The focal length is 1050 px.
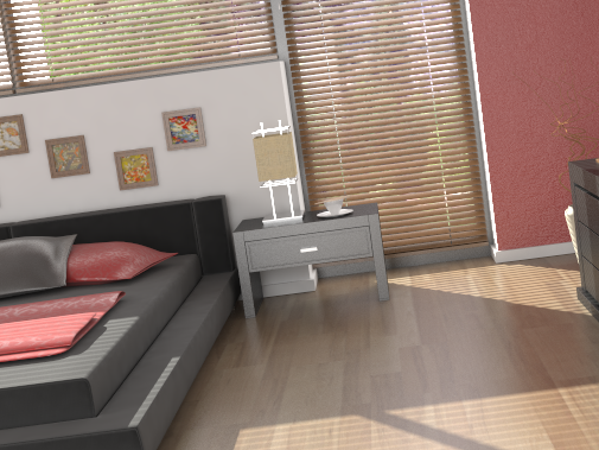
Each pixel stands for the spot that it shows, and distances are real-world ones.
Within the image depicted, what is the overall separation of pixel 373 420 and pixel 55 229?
8.25 ft

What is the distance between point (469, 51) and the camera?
5580mm

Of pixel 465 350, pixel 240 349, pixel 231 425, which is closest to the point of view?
pixel 231 425

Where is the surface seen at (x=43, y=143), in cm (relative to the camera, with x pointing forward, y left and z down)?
(549, 131, -42)

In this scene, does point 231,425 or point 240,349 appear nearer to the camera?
point 231,425

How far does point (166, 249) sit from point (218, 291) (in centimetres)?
56

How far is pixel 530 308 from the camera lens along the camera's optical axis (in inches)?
177

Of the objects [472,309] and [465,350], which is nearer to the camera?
[465,350]

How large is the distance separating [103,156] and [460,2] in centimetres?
204

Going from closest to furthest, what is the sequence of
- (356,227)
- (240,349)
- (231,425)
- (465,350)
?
1. (231,425)
2. (465,350)
3. (240,349)
4. (356,227)

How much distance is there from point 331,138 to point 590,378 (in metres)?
2.51

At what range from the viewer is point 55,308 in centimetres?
425

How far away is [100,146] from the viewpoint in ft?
18.0

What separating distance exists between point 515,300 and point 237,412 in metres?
1.55

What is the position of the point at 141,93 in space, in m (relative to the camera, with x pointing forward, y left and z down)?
(5.42, 0.80, -0.67)

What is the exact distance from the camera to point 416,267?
5.71 meters

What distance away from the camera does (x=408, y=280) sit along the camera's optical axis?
5.41 m

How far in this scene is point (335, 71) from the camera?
560cm

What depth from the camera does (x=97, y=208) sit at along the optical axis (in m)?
5.52

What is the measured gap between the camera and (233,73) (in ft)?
17.6

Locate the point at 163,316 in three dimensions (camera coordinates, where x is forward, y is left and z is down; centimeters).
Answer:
(435, 55, 37)

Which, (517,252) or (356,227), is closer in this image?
(356,227)

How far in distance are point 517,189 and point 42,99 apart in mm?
2500
